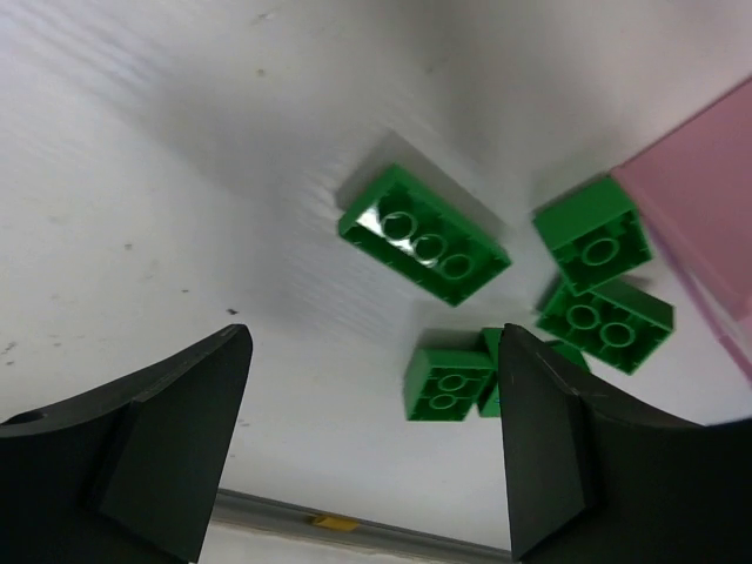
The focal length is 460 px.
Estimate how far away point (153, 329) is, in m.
0.206
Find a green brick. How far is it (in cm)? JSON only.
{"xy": [397, 222], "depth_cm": 16.7}
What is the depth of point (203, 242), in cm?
17.5
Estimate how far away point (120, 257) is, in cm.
17.7
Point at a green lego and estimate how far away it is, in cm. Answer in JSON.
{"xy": [444, 381], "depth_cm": 22.4}
